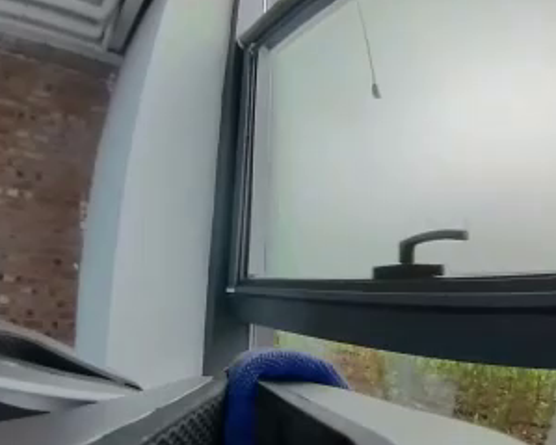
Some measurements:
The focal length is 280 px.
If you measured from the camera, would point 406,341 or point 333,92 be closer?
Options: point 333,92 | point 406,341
point 406,341
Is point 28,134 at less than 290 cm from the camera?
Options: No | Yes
Yes
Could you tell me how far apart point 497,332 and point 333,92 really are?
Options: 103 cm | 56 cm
56 cm
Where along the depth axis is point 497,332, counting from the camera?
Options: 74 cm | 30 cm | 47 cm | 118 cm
30 cm
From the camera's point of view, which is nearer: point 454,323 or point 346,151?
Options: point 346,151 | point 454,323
point 454,323
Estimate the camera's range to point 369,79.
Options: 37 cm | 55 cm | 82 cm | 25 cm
55 cm
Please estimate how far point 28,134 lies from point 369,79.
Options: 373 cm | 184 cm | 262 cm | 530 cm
184 cm
